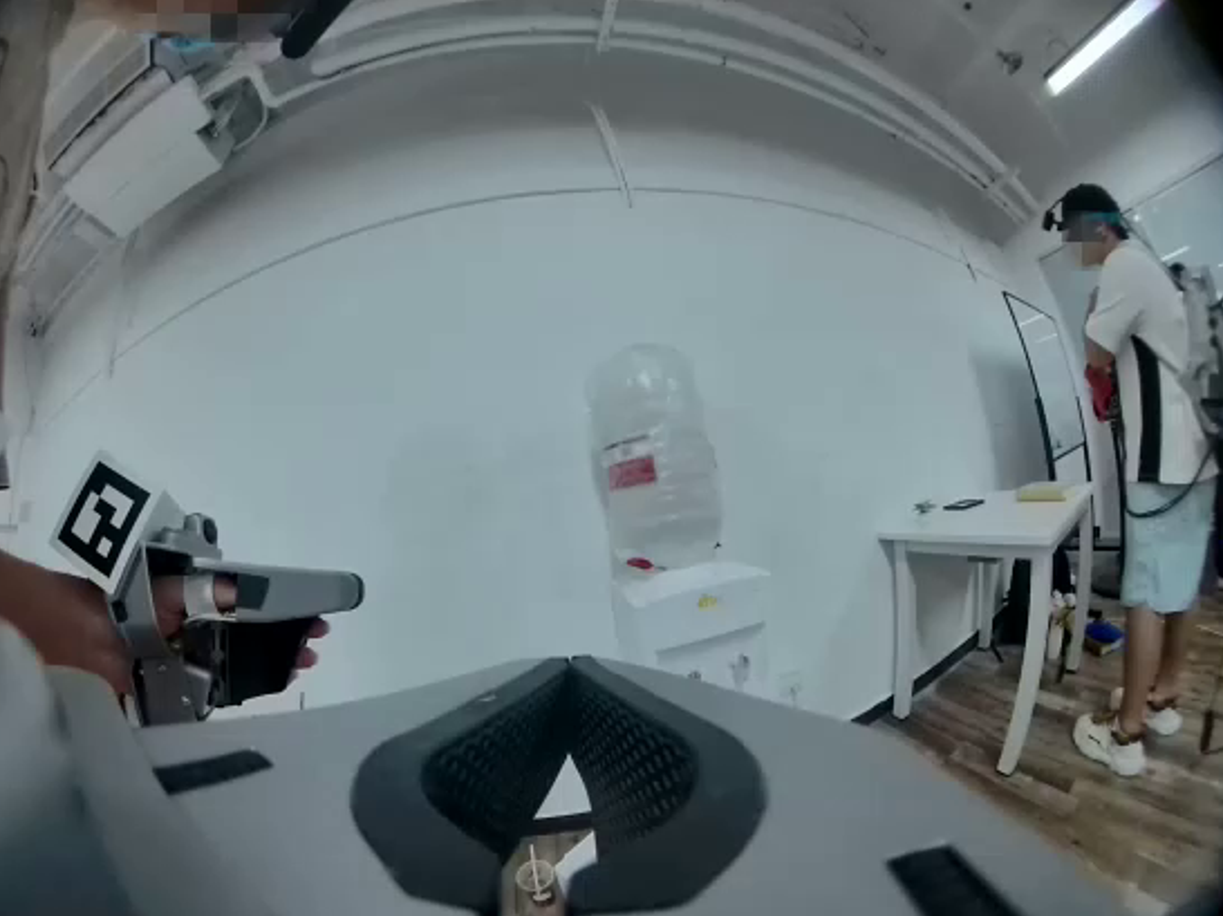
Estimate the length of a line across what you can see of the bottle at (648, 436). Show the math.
Actual span ≈ 46.7 cm
Opposite edges: (631, 349), (675, 568)
Span in pixels = √((675 - 631)² + (568 - 349)²) = 223 px
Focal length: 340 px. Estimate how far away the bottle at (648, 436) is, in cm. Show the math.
Depth = focal length · actual span / span in pixels = 340 · 46.7 / 223 = 71.2 cm
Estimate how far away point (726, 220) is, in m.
1.050
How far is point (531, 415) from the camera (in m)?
0.914
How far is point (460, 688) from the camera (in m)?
0.079
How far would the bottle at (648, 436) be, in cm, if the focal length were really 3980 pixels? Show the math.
Depth = focal length · actual span / span in pixels = 3980 · 46.7 / 223 = 833.5 cm
